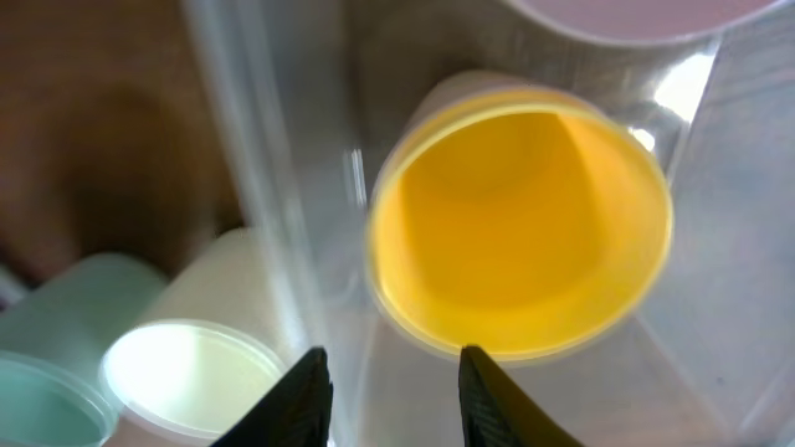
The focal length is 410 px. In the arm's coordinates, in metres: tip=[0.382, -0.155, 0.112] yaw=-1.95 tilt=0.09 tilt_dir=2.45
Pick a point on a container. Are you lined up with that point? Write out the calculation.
Container: pixel (62, 327)
Going straight down, the gripper lands at: (398, 309)
Offset right in the image ~ -0.156 m
Offset up in the image ~ -0.059 m
Image right, in the arm's axes = (cos(yaw), sin(yaw)) = (cos(-1.95), sin(-1.95)) = (-0.370, -0.929)
Image up, in the arm's axes = (-sin(yaw), cos(yaw)) = (0.929, -0.370)
Move = offset right * image right + offset up * image up = -0.156 * (-0.370, -0.929) + (-0.059) * (0.929, -0.370) = (0.003, 0.167) m
Goal = tip + move = (0.382, -0.155) + (0.003, 0.167) = (0.385, 0.012) m
Length of the move = sqrt(0.003**2 + 0.167**2) = 0.167 m
Lined up (within 0.02 m)? 0.167 >= 0.02, so no
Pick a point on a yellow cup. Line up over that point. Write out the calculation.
Yellow cup: pixel (512, 275)
Going straight down, the gripper lands at: (398, 309)
Offset right in the image ~ 0.035 m
Offset up in the image ~ 0.000 m
Image right, in the arm's axes = (cos(yaw), sin(yaw)) = (cos(-1.95), sin(-1.95)) = (-0.370, -0.929)
Image up, in the arm's axes = (-sin(yaw), cos(yaw)) = (0.929, -0.370)
Move = offset right * image right + offset up * image up = 0.035 * (-0.370, -0.929) + 0.000 * (0.929, -0.370) = (-0.013, -0.033) m
Goal = tip + move = (0.382, -0.155) + (-0.013, -0.033) = (0.369, -0.188) m
Length of the move = sqrt((-0.013)**2 + (-0.033)**2) = 0.035 m
Already lined up (within 0.02 m)? 0.035 >= 0.02, so no
